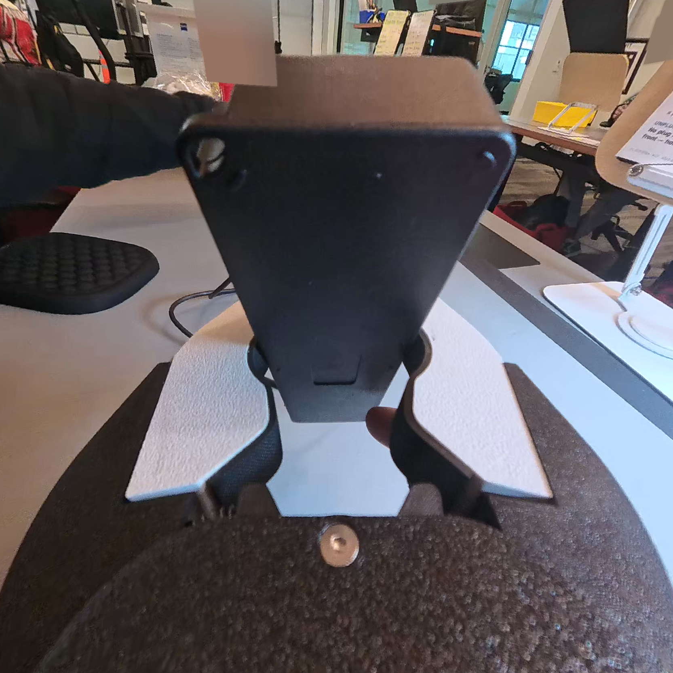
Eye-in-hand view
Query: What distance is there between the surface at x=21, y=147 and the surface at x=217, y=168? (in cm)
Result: 44.3
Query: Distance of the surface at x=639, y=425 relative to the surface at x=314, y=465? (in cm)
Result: 28.6
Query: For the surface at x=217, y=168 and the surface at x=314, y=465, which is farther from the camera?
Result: surface at x=314, y=465
